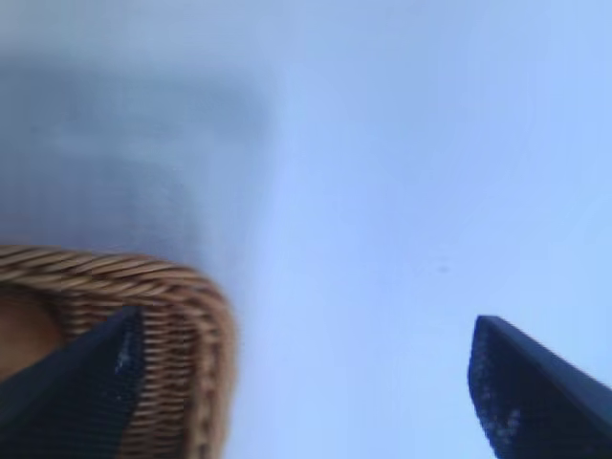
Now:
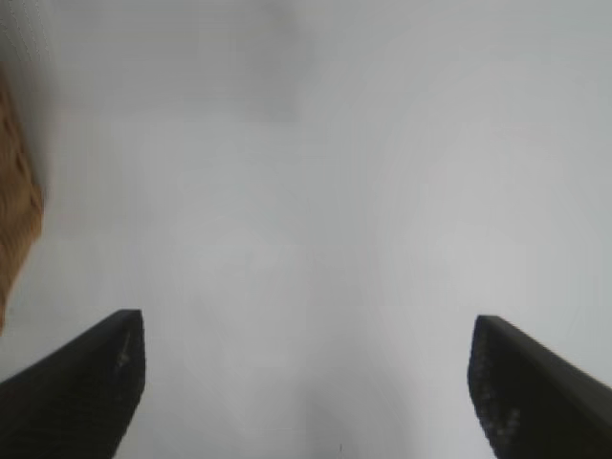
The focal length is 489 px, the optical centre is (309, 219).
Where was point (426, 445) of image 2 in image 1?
out of view
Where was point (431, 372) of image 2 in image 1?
out of view
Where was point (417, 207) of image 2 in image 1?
out of view
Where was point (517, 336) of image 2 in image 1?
on the gripper
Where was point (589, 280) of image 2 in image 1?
out of view
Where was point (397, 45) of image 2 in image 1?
hidden
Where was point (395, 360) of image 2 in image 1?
out of view
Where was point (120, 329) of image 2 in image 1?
on the gripper
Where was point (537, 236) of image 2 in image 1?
out of view
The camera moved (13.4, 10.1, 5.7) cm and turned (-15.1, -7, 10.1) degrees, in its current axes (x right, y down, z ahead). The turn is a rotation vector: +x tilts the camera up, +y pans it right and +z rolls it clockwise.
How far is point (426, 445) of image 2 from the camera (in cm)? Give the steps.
Same point in image 1: out of view, so can't triangulate
Estimated depth ≈ 30.8 cm
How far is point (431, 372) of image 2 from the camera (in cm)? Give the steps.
Same point in image 1: out of view, so can't triangulate
Estimated depth ≈ 29.3 cm
